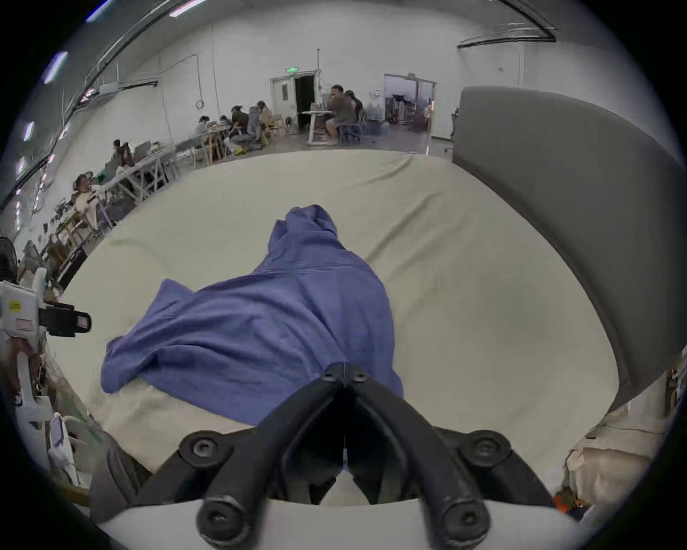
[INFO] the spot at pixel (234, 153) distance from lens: 144 inches
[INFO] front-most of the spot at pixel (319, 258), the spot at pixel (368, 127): the spot at pixel (319, 258)
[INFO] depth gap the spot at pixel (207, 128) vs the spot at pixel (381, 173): 92 inches
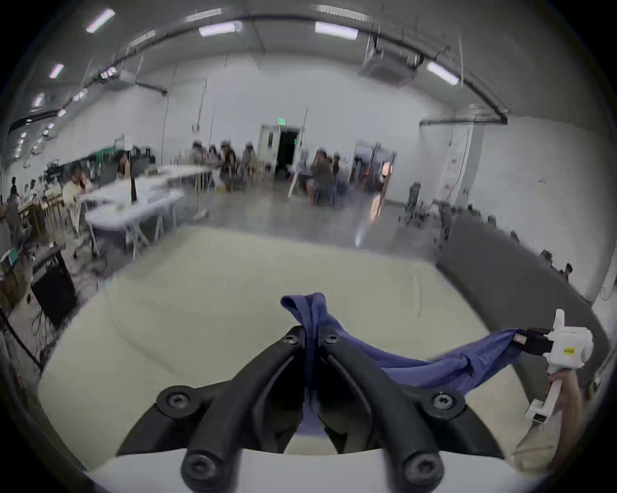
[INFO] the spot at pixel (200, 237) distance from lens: 40 inches
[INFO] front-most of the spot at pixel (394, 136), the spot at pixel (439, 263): the spot at pixel (439, 263)
